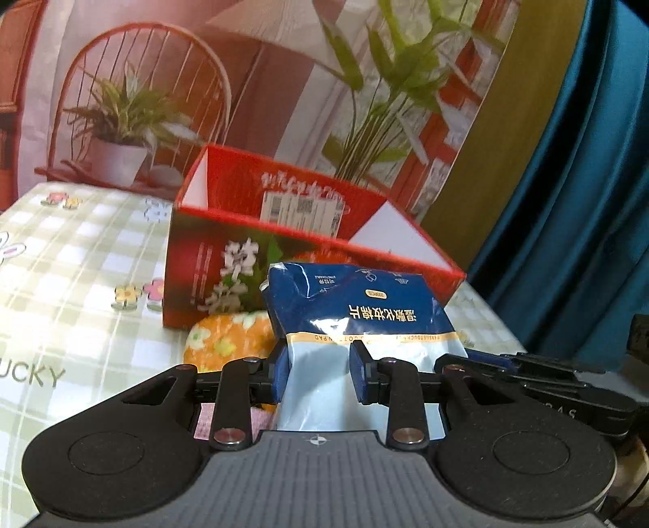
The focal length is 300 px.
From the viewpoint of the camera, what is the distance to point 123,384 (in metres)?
0.19

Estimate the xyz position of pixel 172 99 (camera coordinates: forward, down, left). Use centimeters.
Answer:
(43.7, -31.4, 26.5)

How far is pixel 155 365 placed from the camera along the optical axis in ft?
0.73

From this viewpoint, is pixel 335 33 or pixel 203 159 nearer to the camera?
pixel 203 159

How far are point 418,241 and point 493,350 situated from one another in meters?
0.25

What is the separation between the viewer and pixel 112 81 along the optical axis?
38.2 cm

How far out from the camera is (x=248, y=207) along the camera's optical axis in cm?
43.0

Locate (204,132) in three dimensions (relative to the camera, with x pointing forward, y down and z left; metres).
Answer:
(0.492, -0.261, 0.212)

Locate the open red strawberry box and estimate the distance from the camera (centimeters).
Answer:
(283, 243), 23.5 centimeters

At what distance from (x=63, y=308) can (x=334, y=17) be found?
59.9cm

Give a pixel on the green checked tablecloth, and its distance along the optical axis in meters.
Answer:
(73, 252), 0.273 meters

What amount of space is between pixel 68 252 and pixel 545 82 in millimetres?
1059

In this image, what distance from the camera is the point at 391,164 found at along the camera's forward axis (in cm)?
63.0

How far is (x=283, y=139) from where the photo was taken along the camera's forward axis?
21.57 inches

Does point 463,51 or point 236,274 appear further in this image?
point 463,51

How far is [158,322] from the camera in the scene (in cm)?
26.0

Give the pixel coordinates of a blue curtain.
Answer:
[587, 202]

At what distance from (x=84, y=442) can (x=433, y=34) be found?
72.0 cm

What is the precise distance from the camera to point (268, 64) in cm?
44.3

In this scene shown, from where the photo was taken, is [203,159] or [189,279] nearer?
[189,279]
